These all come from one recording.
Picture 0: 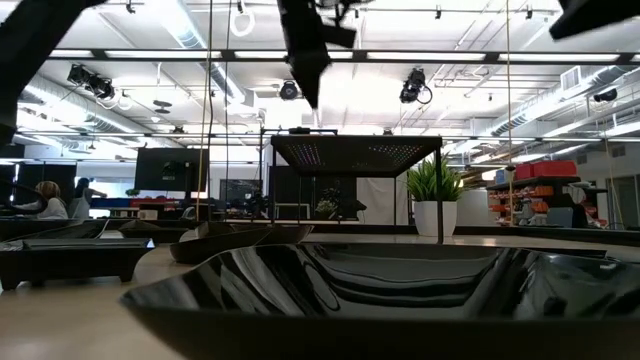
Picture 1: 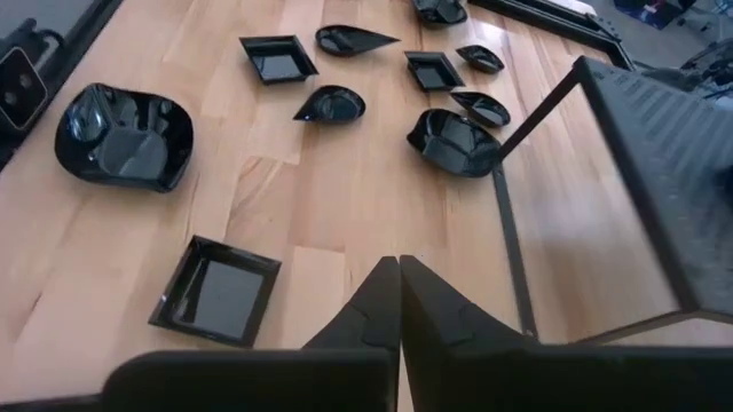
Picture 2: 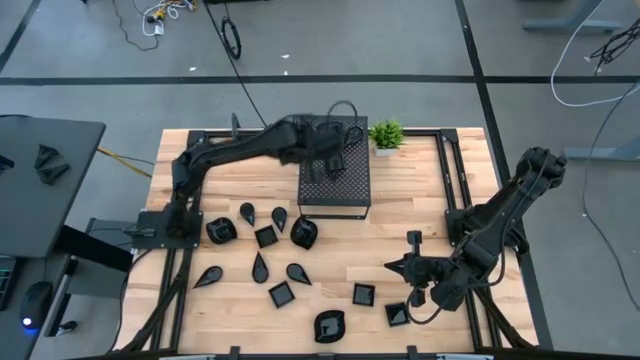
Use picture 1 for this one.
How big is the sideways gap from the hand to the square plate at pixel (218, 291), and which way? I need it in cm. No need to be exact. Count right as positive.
-11
